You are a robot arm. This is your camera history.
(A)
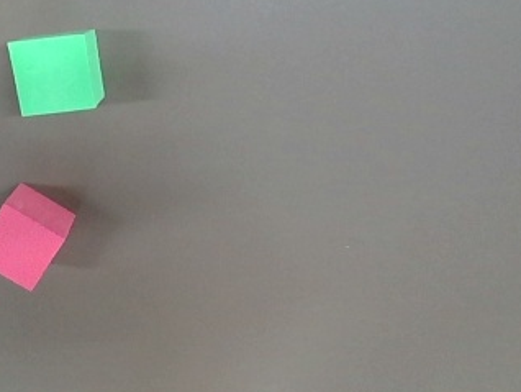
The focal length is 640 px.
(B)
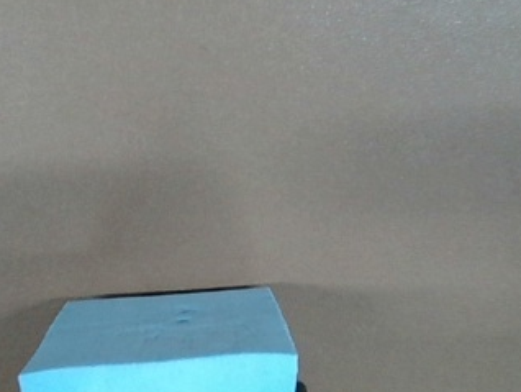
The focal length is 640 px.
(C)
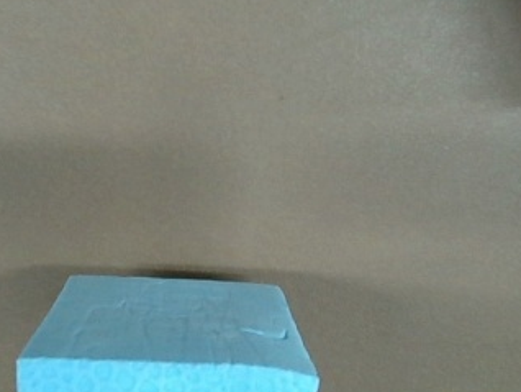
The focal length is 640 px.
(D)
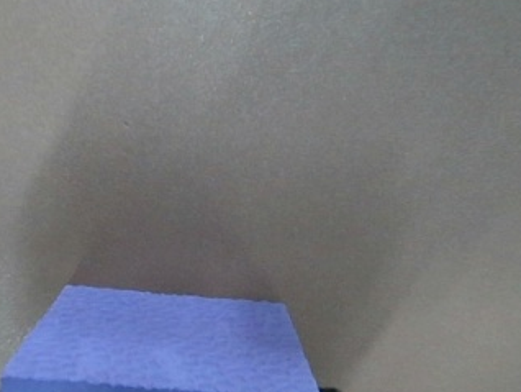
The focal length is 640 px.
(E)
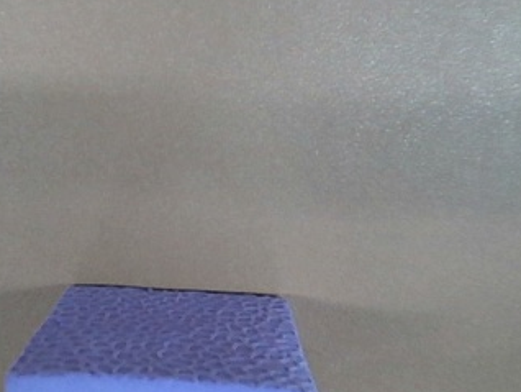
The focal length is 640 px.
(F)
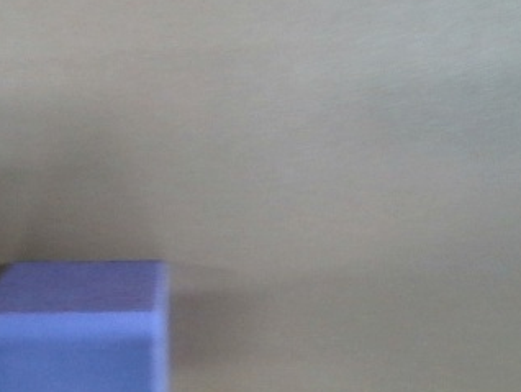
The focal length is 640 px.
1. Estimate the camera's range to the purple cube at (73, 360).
19.3 centimetres.
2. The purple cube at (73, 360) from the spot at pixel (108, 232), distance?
6.8 centimetres.
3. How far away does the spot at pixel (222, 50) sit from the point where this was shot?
24.4 centimetres.
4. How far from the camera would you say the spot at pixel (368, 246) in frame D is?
17.7 centimetres.
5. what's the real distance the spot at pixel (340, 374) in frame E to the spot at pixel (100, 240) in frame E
7.9 centimetres.
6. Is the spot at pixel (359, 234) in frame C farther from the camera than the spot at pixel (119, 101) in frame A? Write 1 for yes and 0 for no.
0
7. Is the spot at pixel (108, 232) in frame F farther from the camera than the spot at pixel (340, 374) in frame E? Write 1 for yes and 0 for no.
1
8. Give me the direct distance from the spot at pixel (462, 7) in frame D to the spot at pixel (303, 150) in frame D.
5.6 centimetres.
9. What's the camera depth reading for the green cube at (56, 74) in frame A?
49.0 centimetres.
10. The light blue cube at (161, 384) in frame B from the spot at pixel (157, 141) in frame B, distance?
7.8 centimetres.
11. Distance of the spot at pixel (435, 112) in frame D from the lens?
17.3 centimetres.
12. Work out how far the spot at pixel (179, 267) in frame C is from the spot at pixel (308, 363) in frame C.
8.0 centimetres.
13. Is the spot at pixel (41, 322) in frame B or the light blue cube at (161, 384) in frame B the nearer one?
The light blue cube at (161, 384) in frame B.
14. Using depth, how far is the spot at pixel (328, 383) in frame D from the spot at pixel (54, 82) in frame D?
11.2 centimetres.
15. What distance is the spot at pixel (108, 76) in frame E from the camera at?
16.7 centimetres.
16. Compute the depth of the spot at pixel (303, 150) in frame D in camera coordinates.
17.1 centimetres.
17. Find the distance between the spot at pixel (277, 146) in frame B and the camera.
19.1 centimetres.
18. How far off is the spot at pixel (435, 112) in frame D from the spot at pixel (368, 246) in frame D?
4.0 centimetres.
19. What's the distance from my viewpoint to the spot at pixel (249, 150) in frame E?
17.4 centimetres.
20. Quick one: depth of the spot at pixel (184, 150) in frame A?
58.0 centimetres.
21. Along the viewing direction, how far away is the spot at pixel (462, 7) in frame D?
17.0 centimetres.
